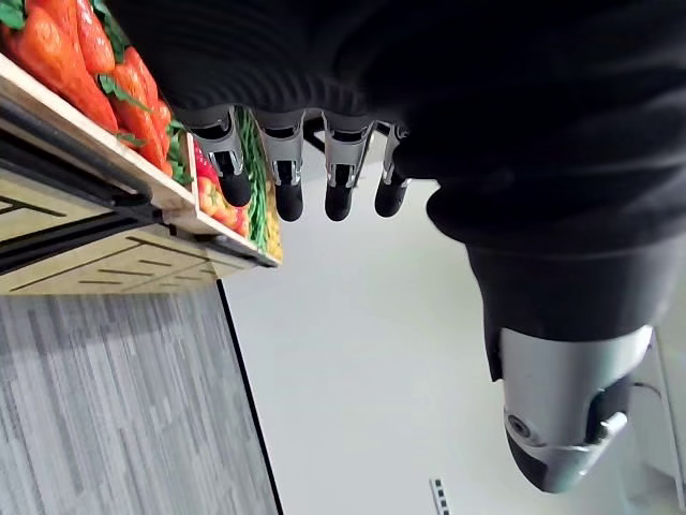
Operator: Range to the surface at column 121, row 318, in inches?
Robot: About 48.1 in.
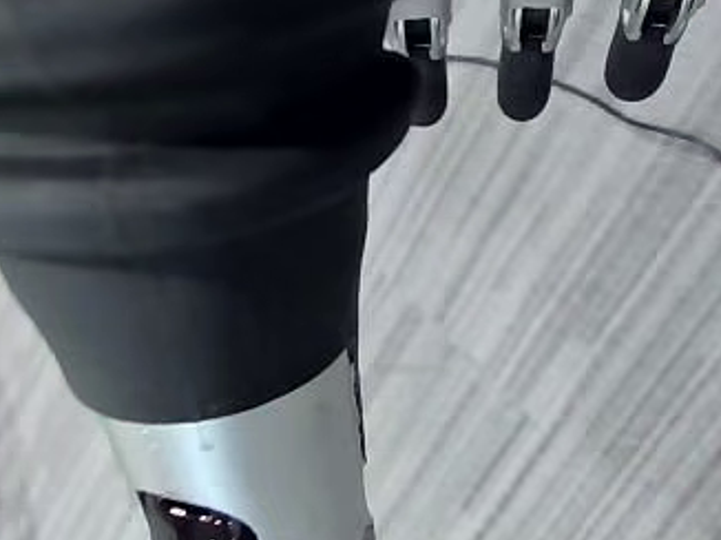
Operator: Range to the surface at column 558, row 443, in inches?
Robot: About 28.7 in.
